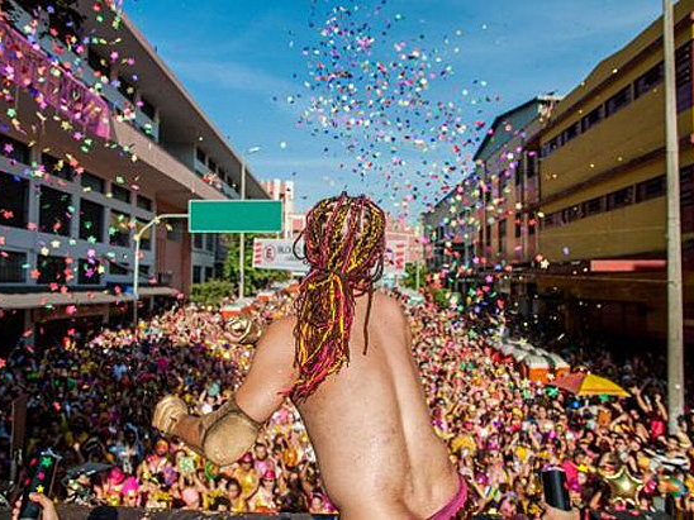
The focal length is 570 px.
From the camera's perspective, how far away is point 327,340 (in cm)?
190

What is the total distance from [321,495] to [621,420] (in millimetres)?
5627

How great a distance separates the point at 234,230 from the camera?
19.2 metres

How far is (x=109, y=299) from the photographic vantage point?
22.4 meters

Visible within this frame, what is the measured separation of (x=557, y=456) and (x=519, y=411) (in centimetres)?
193

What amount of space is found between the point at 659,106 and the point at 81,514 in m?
19.3

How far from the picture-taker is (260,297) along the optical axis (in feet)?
119

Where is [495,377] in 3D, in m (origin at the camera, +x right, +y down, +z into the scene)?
(3.42, 2.71, 13.16)

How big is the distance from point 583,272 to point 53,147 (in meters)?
20.4

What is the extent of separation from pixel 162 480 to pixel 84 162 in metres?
19.1

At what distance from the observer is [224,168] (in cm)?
5062

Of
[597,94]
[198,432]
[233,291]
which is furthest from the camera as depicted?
[233,291]

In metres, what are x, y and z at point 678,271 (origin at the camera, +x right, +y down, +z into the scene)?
(5.62, 0.19, 9.78)

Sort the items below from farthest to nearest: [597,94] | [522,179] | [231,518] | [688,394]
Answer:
[522,179] > [597,94] > [688,394] > [231,518]

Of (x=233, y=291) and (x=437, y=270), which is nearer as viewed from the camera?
(x=233, y=291)

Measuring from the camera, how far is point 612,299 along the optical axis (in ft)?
73.8

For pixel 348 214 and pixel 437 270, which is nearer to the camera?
pixel 348 214

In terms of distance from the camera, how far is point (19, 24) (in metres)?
17.0

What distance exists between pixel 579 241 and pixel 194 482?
71.4 ft

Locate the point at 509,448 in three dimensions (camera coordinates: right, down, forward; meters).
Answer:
(2.26, 2.62, 7.95)

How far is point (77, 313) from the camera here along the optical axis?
2266 cm

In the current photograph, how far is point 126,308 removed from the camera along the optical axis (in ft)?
91.3

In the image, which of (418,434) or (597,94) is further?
(597,94)
